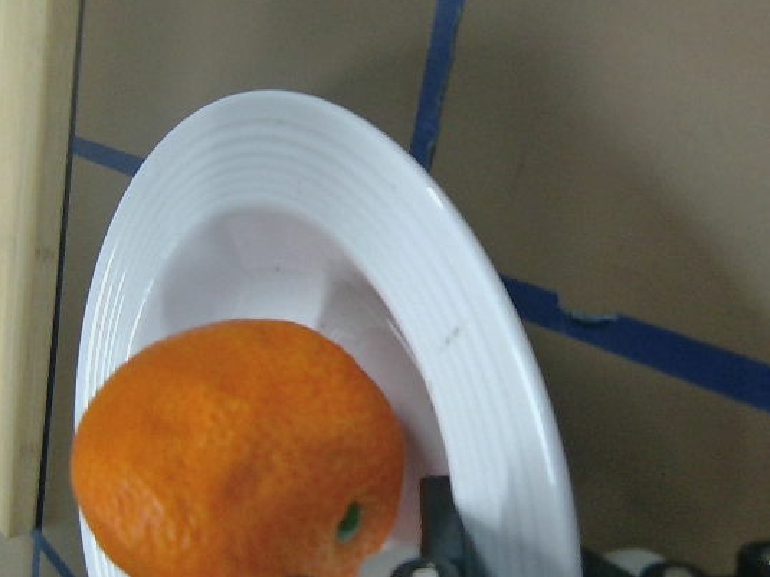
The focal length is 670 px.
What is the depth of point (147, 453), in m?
0.147
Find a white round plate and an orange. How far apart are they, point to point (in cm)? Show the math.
White round plate: at (274, 207), depth ≈ 16.2 cm
Orange: at (238, 452), depth ≈ 14.5 cm
Difference across the image ≈ 5.5 cm
Depth difference = 16.2 - 14.5 = 1.7 cm
Total distance = √(difference across the image² + depth difference²) = √(5.5² + 1.7²) = 5.8 cm
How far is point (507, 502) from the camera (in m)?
0.117
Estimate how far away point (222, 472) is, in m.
0.143
